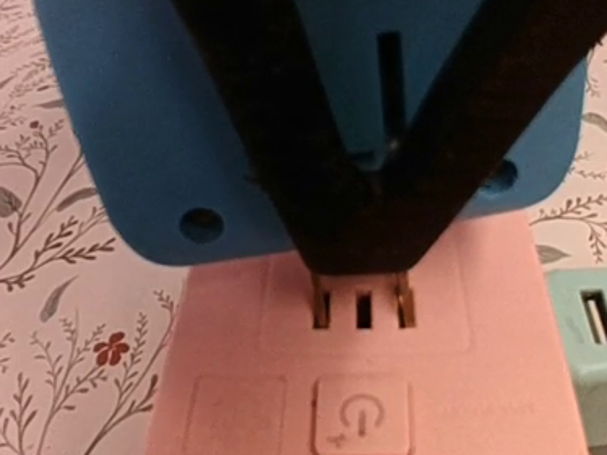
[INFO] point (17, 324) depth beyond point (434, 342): 0.127 metres
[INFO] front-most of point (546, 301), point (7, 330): Point (546, 301)
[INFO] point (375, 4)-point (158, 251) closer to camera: Point (375, 4)
